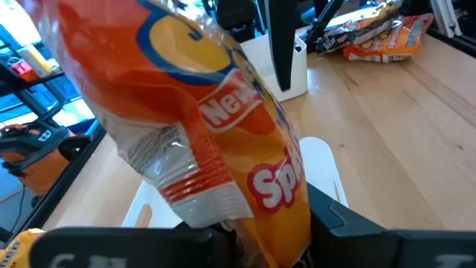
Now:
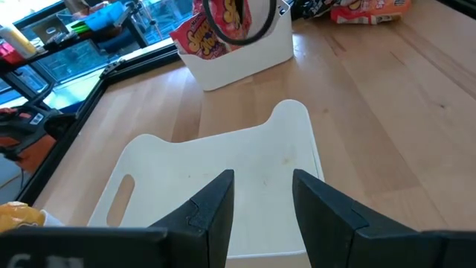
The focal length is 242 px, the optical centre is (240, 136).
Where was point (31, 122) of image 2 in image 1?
[39, 138]
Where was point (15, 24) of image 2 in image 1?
[34, 44]
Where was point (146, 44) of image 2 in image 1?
hidden
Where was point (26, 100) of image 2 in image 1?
[36, 116]
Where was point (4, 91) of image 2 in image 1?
[16, 106]
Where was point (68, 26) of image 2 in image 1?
hidden
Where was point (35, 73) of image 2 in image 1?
[47, 90]
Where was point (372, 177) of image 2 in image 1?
[393, 218]
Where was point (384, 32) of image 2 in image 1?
[396, 70]
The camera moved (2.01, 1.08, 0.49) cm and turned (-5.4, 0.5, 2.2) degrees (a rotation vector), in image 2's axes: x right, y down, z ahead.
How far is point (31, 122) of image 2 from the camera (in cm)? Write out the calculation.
Same point in image 1: (39, 138)
Lens distortion: small
With the camera's turn undone = (39, 138) rotated by (5.4, -0.5, -2.2) degrees = (35, 123)
Shift in x = 35 − 31 = 4 px, too small to triangulate
Depth by eye ≈ 160.0 cm
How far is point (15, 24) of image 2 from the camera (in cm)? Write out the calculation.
Same point in image 1: (34, 44)
Lens distortion: small
With the camera's turn undone = (34, 44) rotated by (5.4, -0.5, -2.2) degrees = (18, 25)
Shift in x = 18 − 15 = 3 px, too small to triangulate
Depth by eye ≈ 274.6 cm
